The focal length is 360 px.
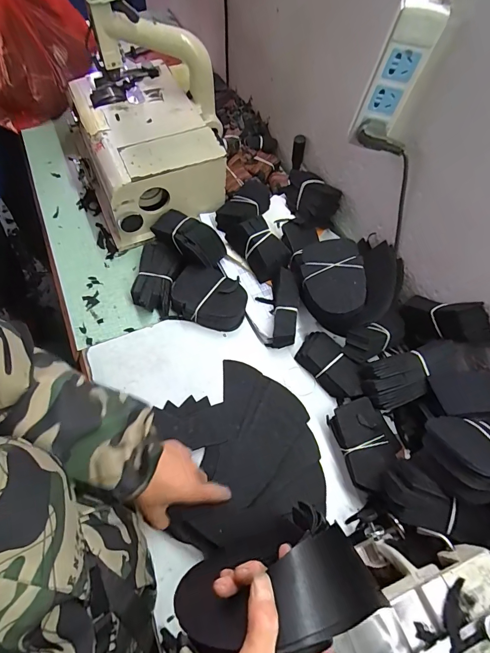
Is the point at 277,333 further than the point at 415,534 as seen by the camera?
Yes

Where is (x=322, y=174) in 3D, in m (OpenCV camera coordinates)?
(0.152, -0.306, 0.728)

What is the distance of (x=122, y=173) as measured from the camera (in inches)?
23.36

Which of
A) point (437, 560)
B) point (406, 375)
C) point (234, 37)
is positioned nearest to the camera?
point (437, 560)

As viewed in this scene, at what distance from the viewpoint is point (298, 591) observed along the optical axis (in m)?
0.285

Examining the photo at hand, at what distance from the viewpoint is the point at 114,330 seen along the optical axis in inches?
24.29

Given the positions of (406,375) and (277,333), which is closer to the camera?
(406,375)

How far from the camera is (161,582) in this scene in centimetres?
46.6

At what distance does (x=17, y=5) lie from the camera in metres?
0.776

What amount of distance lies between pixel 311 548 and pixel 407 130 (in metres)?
0.508

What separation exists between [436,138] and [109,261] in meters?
0.567

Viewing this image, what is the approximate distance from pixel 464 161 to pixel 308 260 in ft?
0.797

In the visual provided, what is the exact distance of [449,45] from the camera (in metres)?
0.414

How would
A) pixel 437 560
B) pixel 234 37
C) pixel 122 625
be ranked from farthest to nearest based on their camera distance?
pixel 234 37 > pixel 437 560 > pixel 122 625

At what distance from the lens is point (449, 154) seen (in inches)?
19.51

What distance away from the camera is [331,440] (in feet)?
1.863

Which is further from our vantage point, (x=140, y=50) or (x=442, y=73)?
(x=140, y=50)

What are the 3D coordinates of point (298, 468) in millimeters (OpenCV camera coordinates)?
(75, 204, 538)

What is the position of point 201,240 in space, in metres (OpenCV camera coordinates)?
(-0.079, -0.154, 0.629)

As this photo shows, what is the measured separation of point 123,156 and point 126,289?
234 millimetres

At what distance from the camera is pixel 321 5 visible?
681 millimetres

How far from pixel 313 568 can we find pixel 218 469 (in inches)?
9.26

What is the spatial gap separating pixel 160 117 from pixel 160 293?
0.352m
